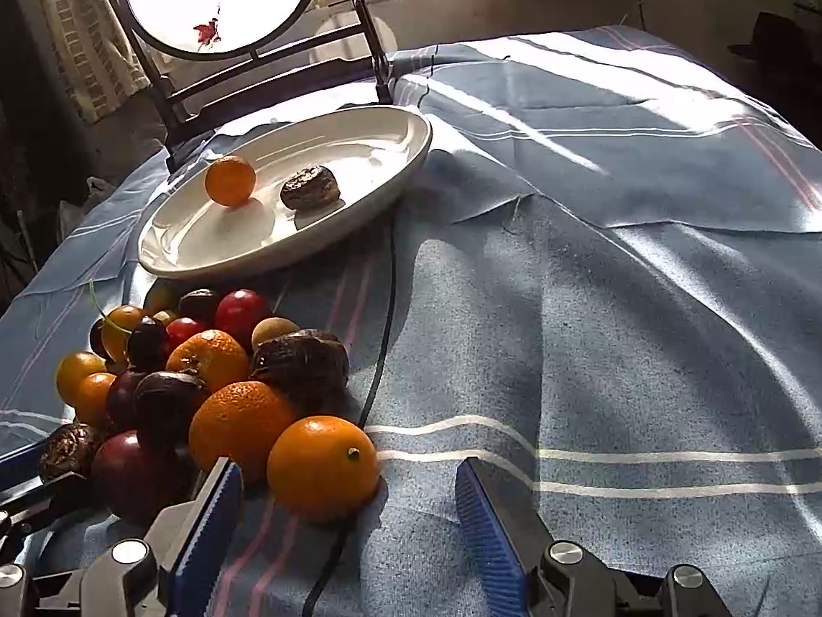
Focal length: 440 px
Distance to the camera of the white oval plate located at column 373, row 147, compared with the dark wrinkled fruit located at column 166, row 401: farther.
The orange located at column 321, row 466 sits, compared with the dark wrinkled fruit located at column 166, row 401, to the right in the photo.
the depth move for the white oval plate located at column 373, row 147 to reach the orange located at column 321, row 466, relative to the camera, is closer
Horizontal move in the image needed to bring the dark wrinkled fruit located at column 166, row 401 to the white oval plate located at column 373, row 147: right.
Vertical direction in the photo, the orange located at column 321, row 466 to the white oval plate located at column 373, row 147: up.
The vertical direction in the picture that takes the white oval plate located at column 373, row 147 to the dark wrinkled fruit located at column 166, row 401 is down.
